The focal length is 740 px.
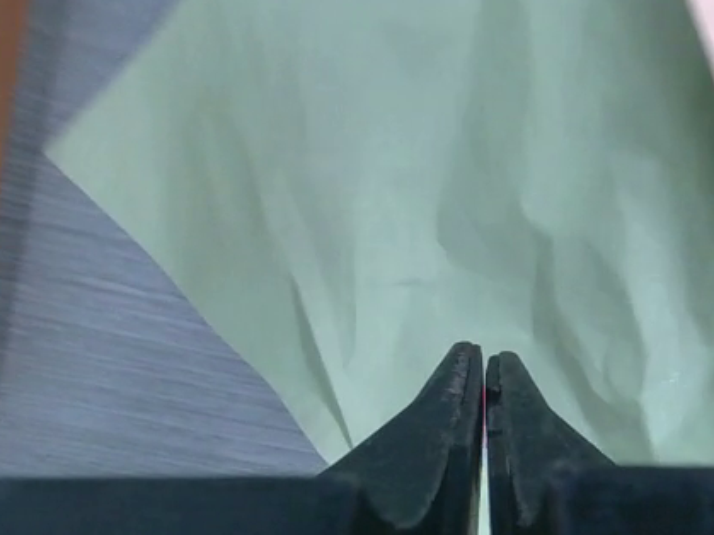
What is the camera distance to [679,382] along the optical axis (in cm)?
27.1

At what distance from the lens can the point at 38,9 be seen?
0.27 meters

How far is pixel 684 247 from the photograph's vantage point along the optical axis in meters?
0.26

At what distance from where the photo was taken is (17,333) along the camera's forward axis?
0.29 metres

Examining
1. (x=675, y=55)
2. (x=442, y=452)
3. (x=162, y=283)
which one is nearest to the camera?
(x=442, y=452)

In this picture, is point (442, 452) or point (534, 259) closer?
point (442, 452)

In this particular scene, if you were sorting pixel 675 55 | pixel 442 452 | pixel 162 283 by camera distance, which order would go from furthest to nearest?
pixel 162 283
pixel 675 55
pixel 442 452

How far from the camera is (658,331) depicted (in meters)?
0.27

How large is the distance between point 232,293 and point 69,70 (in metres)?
0.09

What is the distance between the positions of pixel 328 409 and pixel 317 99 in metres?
0.11

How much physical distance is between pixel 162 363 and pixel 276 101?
105 mm

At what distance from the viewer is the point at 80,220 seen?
0.921 feet

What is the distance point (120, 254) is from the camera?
28.1cm

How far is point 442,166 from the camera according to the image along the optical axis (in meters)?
0.27

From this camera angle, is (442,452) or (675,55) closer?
(442,452)

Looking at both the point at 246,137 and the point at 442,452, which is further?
the point at 246,137

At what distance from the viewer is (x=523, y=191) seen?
0.27m

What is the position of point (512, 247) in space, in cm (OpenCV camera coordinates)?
(5.8, -0.7, 26.8)

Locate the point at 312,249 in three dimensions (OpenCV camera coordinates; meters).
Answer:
(-0.015, -0.006, 0.275)

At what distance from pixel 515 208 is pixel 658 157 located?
5.6 cm

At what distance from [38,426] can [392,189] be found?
0.16m

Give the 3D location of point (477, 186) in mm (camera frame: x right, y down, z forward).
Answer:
(45, -29, 266)
